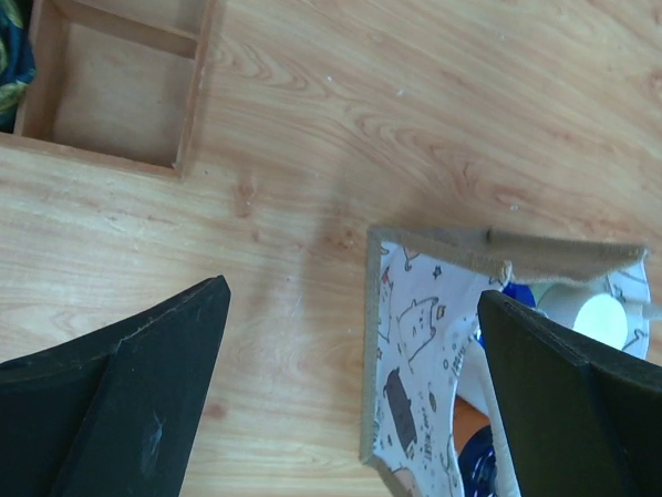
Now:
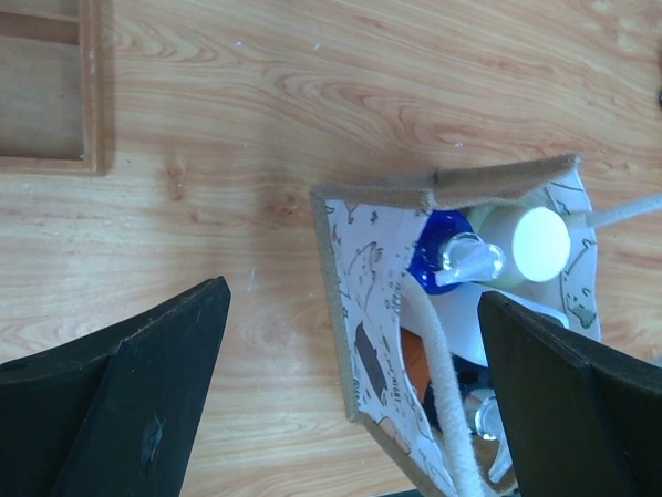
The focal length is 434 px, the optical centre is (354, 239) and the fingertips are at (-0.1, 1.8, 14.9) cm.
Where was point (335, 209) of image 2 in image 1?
[391, 252]
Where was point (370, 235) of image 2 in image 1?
[431, 289]
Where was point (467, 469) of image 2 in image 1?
out of view
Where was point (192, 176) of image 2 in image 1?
[261, 196]
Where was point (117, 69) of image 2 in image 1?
[215, 84]
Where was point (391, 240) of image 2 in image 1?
[457, 301]
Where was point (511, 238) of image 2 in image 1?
[574, 319]
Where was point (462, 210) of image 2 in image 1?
[531, 285]
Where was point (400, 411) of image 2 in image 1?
[428, 469]
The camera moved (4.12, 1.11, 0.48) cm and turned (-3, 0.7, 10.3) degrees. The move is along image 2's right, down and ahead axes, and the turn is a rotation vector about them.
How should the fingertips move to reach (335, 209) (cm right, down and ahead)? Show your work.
Match in image 1: (391, 252)
Lens distortion: small
Without the rotation = (391, 252) rotated by (3, -0.7, -10.3) degrees = (385, 223)
Shift in x = 385 - 335 = 50 px
Pixels from centre = 385 - 354 = 31 px
Depth = (focal length · move right - pixels from centre · move ahead) / shift = (434 · 4.12 - 31 · 0.48) / 50 = (1788.08 - 14.88) / 50 = 1773.2 / 50 = 35.5 cm
Right of the camera = (x - centre x) · depth / focal length = (335 - 354) · 35.5 / 434 = -1.6 cm
Down from the camera = (y - centre y) · depth / focal length = (209 - 239) · 35.5 / 434 = -2.5 cm
From the fingertips = (right, down, depth) - fingertips = (-1.6, -2.5, 35.5) - (-0.1, 1.8, 14.9) = (-1.5, -4.3, 20.6) cm
Would closing now pinch that exact spot? no
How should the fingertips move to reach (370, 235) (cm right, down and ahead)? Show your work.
Match in image 1: (431, 289)
Lens distortion: small
Without the rotation = (431, 289) rotated by (3, -0.7, -10.3) degrees = (431, 252)
Shift in x = 431 - 370 = 61 px
Pixels from centre = 431 - 354 = 77 px
Depth = (focal length · move right - pixels from centre · move ahead) / shift = (434 · 4.12 - 77 · 0.48) / 61 = (1788.08 - 36.96) / 61 = 1751.12 / 61 = 28.7 cm
Right of the camera = (x - centre x) · depth / focal length = (370 - 354) · 28.7 / 434 = 1.1 cm
Down from the camera = (y - centre y) · depth / focal length = (235 - 239) · 28.7 / 434 = -0.3 cm
From the fingertips = (right, down, depth) - fingertips = (1.1, -0.3, 28.7) - (-0.1, 1.8, 14.9) = (1.2, -2.1, 13.8) cm
Would closing now pinch that exact spot? no
